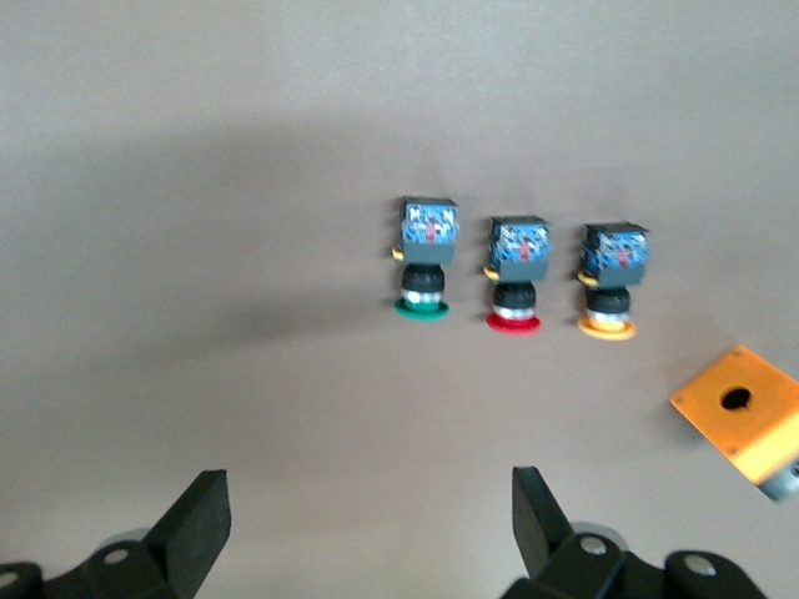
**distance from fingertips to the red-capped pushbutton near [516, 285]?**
Around 19.7 cm.

